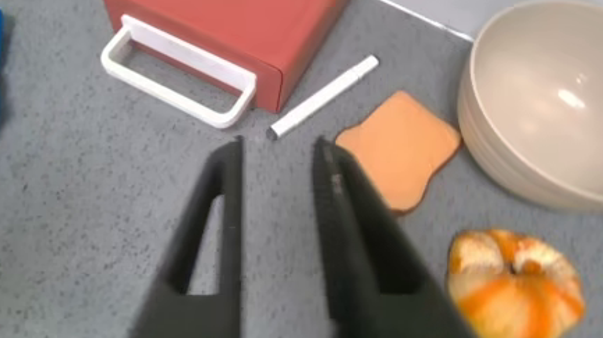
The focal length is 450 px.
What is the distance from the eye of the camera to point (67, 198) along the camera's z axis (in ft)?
1.297

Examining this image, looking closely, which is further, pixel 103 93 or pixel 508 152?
pixel 103 93

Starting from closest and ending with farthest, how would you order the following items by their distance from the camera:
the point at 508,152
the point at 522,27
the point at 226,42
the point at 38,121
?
the point at 508,152 < the point at 226,42 < the point at 38,121 < the point at 522,27

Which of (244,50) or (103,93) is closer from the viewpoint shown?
(244,50)

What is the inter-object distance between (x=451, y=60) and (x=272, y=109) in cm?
21.5

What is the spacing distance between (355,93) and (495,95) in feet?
0.446

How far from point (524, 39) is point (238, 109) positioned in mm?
283

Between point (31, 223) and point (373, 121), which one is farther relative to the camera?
point (373, 121)

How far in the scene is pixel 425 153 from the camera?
0.442 meters

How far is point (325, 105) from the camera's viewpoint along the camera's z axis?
46.6 centimetres

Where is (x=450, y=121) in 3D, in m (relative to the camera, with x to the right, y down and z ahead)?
(0.151, -0.049, 0.488)

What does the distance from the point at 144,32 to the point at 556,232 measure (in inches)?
17.09

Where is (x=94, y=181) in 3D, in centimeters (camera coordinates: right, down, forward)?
(-19.6, 1.2, 40.5)

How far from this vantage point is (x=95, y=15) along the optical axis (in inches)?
19.14

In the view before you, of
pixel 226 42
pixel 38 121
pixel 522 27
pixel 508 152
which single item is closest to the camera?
pixel 508 152

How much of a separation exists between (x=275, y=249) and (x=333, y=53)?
231 millimetres

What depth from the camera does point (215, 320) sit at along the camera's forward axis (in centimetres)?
7.5

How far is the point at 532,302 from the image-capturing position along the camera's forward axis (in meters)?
0.371

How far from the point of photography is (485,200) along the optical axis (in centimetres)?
45.5

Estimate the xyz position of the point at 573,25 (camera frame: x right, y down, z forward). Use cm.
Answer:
(25.1, -13.4, 45.5)

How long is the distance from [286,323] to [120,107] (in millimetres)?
265

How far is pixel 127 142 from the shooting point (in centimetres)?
42.8

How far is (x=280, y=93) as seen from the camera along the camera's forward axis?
1.383 ft
